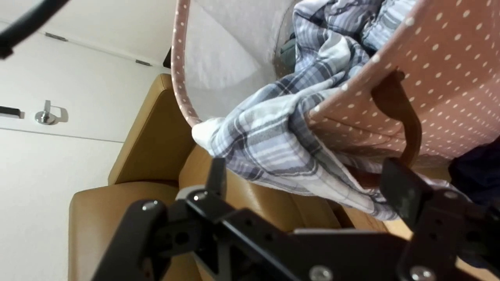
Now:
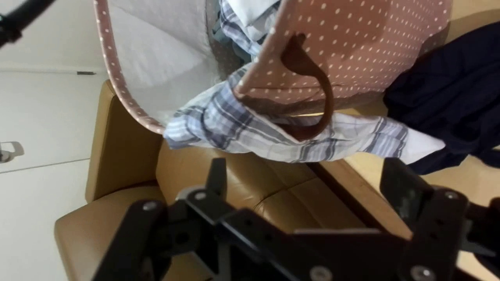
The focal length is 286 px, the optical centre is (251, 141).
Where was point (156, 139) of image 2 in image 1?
[189, 142]
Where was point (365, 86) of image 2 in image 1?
[435, 149]
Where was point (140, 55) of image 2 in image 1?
[205, 56]
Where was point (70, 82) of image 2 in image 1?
[128, 68]
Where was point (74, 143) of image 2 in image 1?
[114, 124]
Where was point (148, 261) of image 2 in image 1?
on the gripper
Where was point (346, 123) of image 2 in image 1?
hidden
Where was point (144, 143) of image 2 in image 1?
[178, 142]
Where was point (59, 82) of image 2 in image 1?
[119, 66]
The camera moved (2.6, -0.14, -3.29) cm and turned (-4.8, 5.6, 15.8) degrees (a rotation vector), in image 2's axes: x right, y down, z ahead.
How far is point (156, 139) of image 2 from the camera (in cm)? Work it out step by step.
In image 1: (189, 142)
Lens distortion: small
Corrected for the turn = (189, 142) rotated by (4.8, -5.6, -15.8) degrees = (159, 139)
Parallax in x = 159 - 156 = 3 px, too small to triangulate
Estimated depth ≈ 129.1 cm
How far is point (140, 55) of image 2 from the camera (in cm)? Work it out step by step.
In image 1: (205, 56)
Lens distortion: small
Corrected for the turn = (205, 56) rotated by (4.8, -5.6, -15.8) degrees = (148, 48)
Parallax in x = 148 - 140 = 8 px, too small to triangulate
Estimated depth ≈ 45.6 cm
